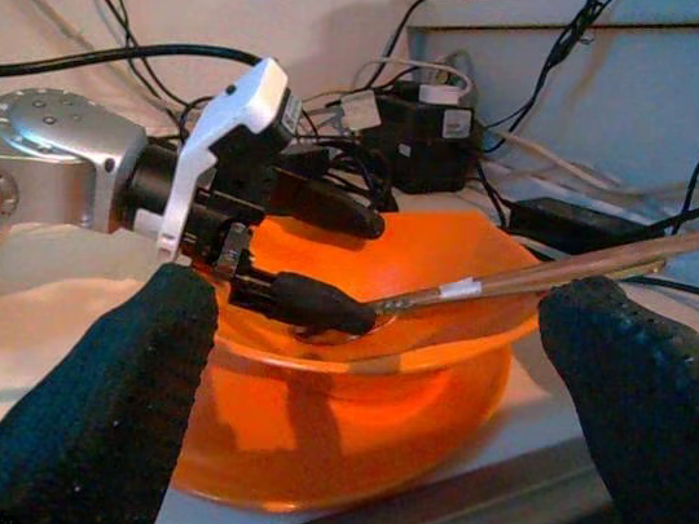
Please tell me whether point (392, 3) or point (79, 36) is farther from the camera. point (392, 3)
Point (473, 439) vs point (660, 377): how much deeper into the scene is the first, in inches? 7.1 in
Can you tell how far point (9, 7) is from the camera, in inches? 23.1 in
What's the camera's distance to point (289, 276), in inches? 10.2 in
